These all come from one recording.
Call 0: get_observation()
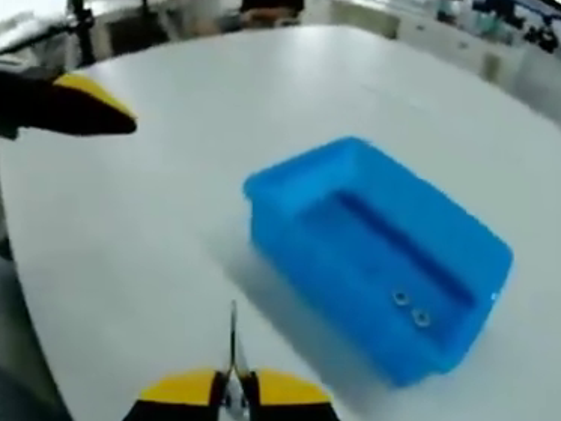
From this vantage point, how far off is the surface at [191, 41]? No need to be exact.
about 71 centimeters
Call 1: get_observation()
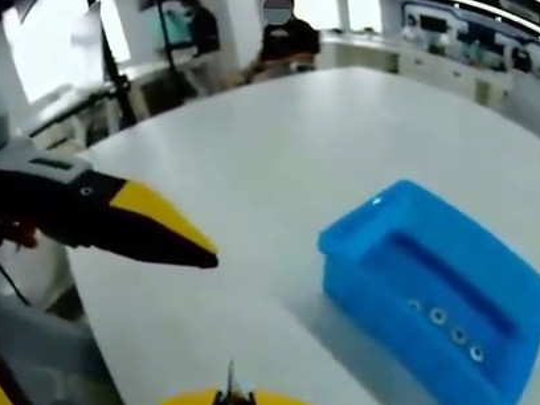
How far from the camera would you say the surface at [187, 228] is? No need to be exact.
about 10 centimeters
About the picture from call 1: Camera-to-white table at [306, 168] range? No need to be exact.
about 36 centimeters
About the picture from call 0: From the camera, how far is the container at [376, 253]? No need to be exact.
about 24 centimeters
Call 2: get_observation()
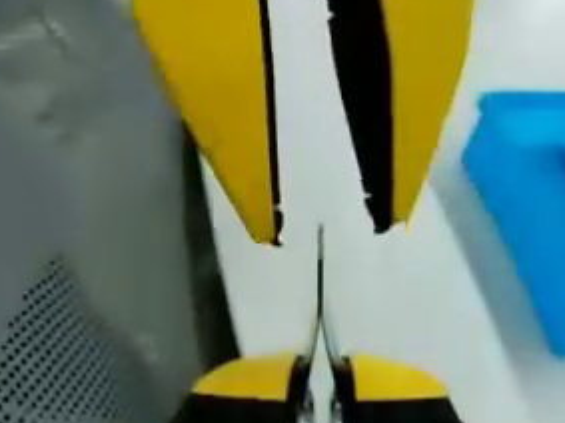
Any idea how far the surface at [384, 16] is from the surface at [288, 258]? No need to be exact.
about 17 centimeters
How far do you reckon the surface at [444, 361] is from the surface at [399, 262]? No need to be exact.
about 6 centimeters
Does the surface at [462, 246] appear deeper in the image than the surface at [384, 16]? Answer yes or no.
yes
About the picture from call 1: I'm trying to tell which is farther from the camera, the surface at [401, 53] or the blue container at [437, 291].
the surface at [401, 53]
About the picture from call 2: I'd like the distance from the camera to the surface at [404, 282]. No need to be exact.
about 22 centimeters
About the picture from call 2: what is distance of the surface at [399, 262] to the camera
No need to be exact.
about 23 centimeters
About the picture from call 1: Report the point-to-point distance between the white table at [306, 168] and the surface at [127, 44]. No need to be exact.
about 421 centimeters
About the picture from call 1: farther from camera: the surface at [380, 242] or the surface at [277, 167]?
the surface at [277, 167]
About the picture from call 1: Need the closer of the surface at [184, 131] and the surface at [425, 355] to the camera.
the surface at [425, 355]
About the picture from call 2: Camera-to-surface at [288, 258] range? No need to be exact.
about 22 centimeters
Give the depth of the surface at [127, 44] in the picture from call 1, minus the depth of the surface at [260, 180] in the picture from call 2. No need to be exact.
317 centimeters
